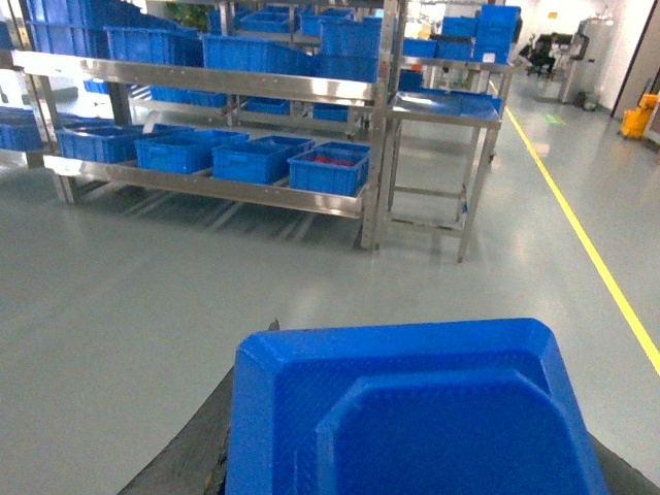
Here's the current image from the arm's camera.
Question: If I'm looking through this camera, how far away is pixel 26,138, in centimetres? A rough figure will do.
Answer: 246 cm, roughly.

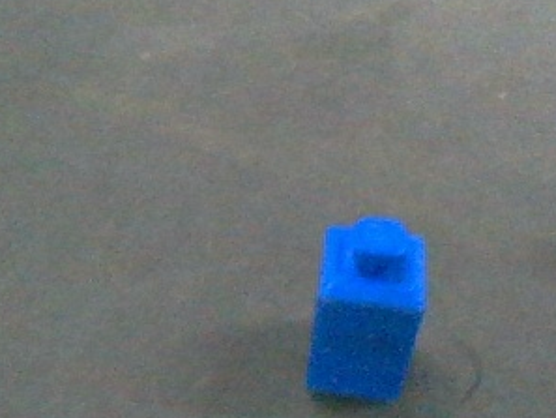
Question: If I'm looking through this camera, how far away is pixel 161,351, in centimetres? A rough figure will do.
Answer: 39 cm, roughly.

